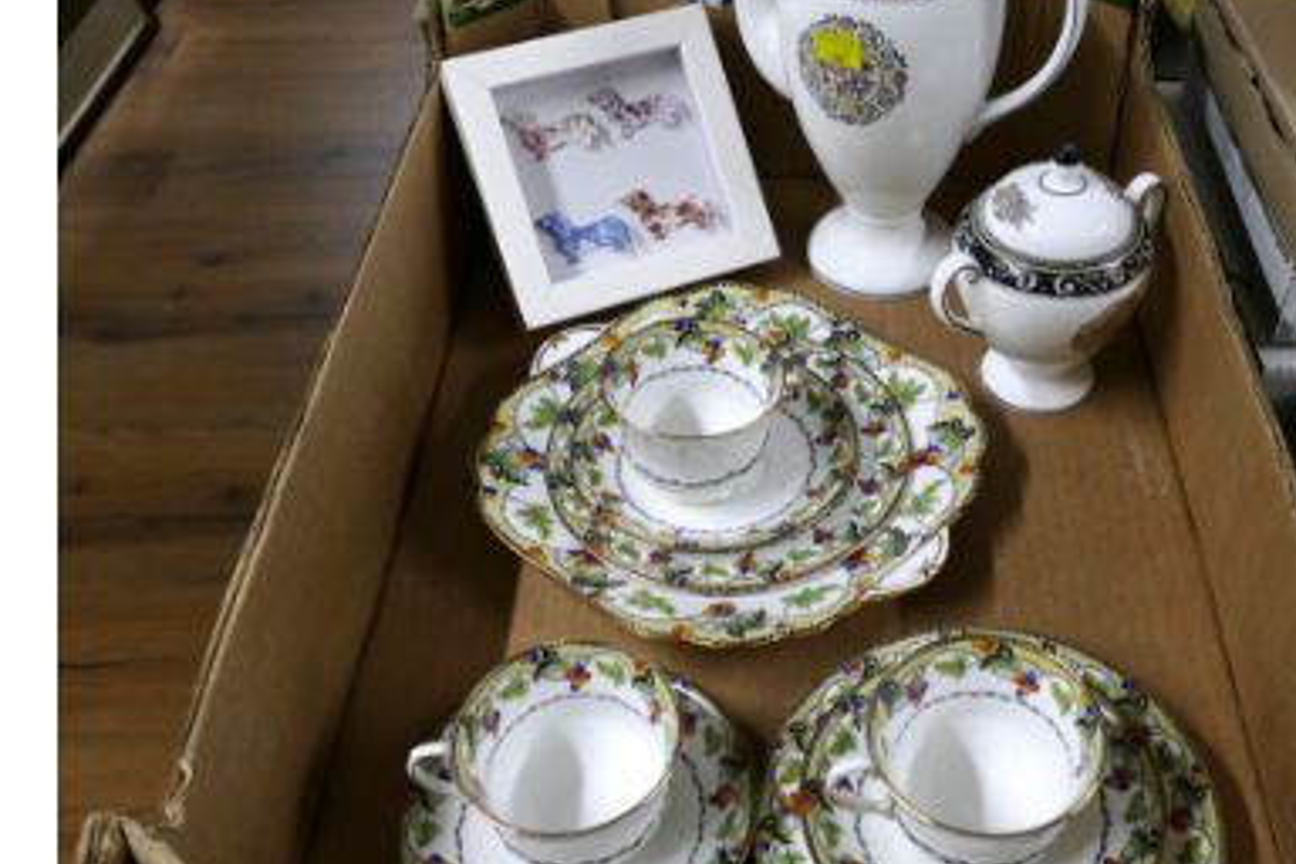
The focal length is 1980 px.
From the lens, the bone china teacup near (977, 750) is about 0.813 metres away.
For the sugar bowl lid near (1058, 214), the width is 0.075 metres.
The range from the camera to the sugar bowl lid near (1058, 214) is 0.910 metres.
